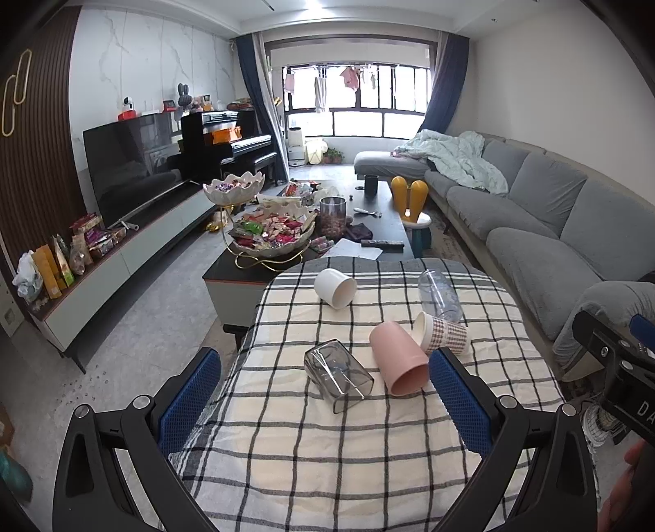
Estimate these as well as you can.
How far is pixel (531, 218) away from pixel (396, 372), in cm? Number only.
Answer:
161
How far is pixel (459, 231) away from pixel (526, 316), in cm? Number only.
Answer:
93
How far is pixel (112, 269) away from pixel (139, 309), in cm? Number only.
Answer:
31
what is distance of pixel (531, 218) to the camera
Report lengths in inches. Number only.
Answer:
47
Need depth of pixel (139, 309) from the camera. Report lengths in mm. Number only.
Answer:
1223
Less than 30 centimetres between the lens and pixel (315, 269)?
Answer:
No.
